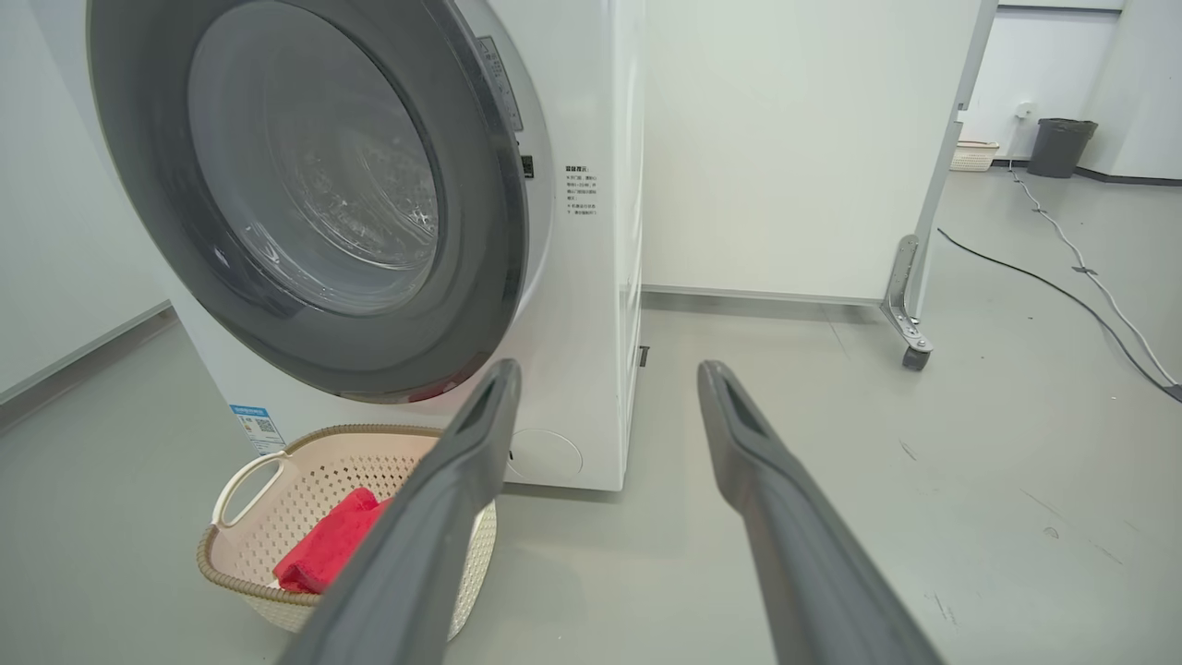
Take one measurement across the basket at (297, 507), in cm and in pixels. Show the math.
Actual span ≈ 22.2 cm
Opposite edges: (237, 592), (358, 425)
Span in the image = √((358 − 237)² + (592 − 425)²) = 206 px
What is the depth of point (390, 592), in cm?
5.2
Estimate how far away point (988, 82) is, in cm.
235.2
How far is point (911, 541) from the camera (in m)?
0.58
